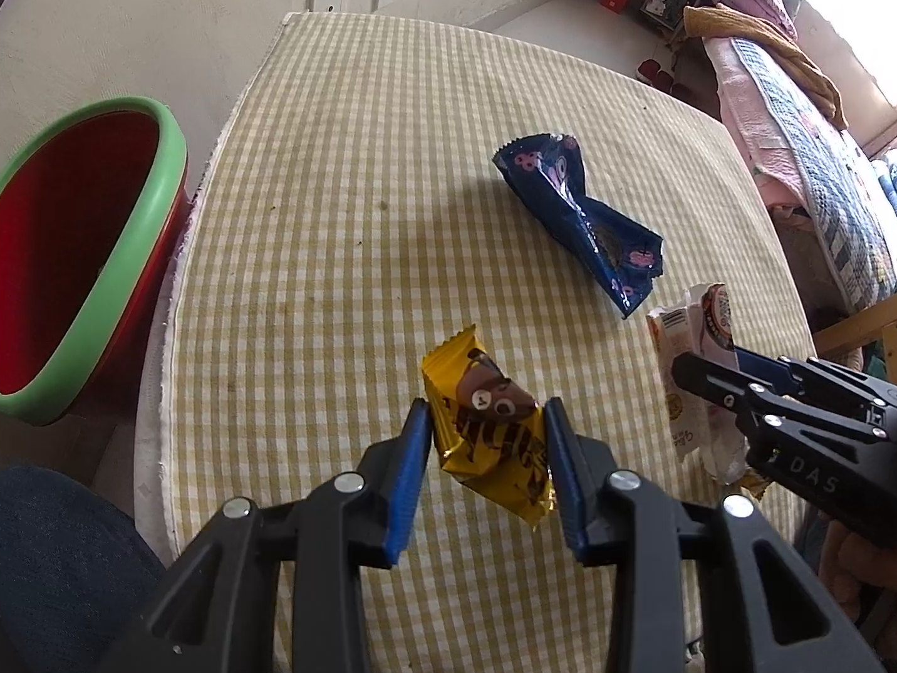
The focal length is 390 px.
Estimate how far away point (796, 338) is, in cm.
29.0
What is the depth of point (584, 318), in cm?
22.4
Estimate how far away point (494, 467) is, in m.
0.115
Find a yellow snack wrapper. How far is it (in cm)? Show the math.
Location: (492, 452)
Edges: (443, 470), (534, 397)
Apparent span = √((534 − 443)² + (470 − 397)²) = 117 px
Physical span ≈ 3.7 cm
Distance from the camera = focal length × physical span ÷ apparent span = 390 × 3.7 ÷ 117 = 12.3 cm
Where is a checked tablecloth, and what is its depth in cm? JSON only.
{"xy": [379, 183], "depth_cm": 21.7}
